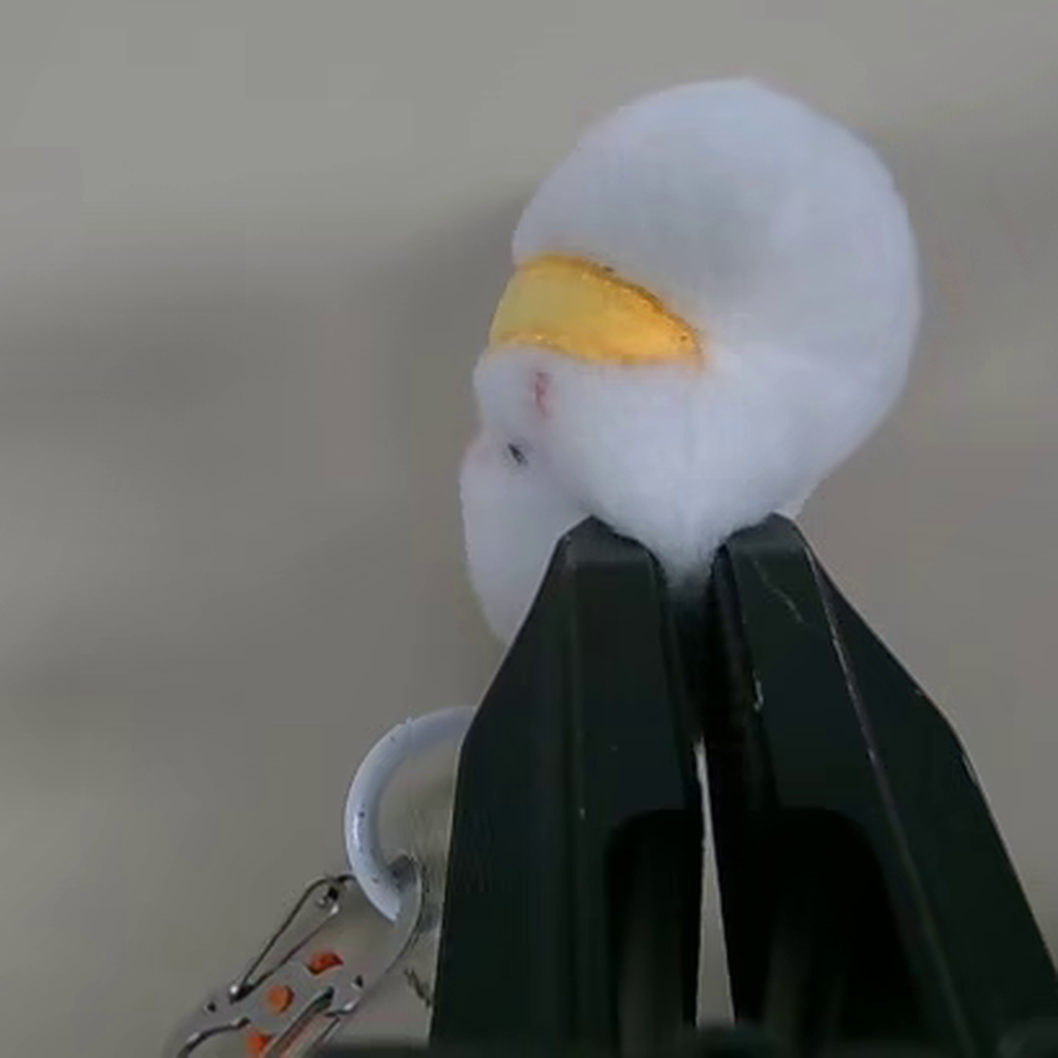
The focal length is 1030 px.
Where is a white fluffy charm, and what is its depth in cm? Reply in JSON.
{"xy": [720, 293], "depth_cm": 8.6}
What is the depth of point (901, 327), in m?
0.09
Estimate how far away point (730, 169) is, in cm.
8.4
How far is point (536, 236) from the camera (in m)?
0.10
